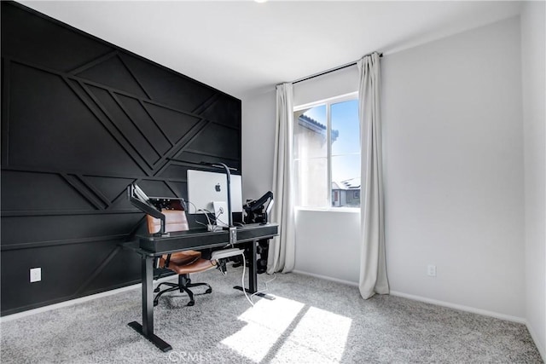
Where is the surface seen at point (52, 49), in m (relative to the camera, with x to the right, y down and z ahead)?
(-2.08, -1.25, 2.47)

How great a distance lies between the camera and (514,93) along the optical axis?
2.28m

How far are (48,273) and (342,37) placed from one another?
361cm

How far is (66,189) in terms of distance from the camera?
2.53m

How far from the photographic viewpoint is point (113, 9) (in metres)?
2.32

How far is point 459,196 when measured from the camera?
2.50 meters

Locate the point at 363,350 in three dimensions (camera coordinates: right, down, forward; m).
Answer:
(0.62, 1.17, 1.82)

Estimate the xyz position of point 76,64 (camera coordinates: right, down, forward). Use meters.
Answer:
(-1.96, -1.17, 2.62)

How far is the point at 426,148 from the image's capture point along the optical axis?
2.69 meters

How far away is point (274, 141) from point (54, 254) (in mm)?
2912

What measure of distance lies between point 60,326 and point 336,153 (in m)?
3.28

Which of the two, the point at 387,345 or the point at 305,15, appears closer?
the point at 387,345

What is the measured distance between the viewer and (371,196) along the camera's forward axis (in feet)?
9.66

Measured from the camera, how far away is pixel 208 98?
3.99m

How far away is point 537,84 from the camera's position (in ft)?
6.23

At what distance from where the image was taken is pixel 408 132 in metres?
2.81

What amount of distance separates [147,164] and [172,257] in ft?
3.97

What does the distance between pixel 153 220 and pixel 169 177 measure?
923 mm

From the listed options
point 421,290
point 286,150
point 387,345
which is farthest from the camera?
point 286,150

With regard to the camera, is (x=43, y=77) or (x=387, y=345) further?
(x=43, y=77)

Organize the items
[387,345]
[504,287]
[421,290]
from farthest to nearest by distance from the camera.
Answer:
[421,290] → [504,287] → [387,345]

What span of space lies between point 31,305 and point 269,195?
2.46 metres

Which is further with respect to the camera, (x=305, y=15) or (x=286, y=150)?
(x=286, y=150)
